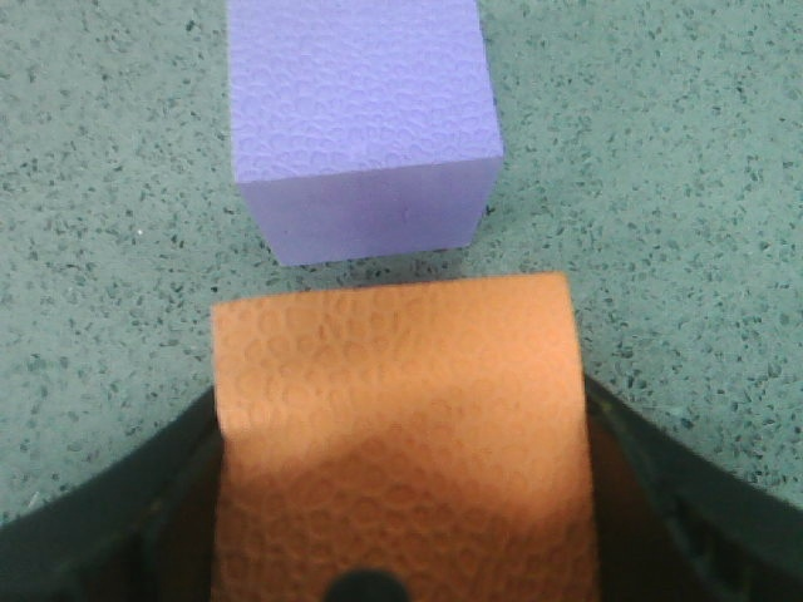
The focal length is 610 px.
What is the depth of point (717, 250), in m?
0.19
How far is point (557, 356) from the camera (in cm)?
9.9
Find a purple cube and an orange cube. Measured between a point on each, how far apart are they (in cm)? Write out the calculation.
Purple cube: at (365, 126), depth ≈ 13.8 cm
Orange cube: at (399, 439), depth ≈ 9.4 cm
Difference in the image plane ≈ 5.9 cm
Depth difference = 13.8 - 9.4 = 4.4 cm
Straight-line distance = sqrt(difference in the image plane^2 + depth difference^2) = sqrt(5.9^2 + 4.4^2) = 7.4 cm
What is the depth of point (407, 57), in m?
0.14
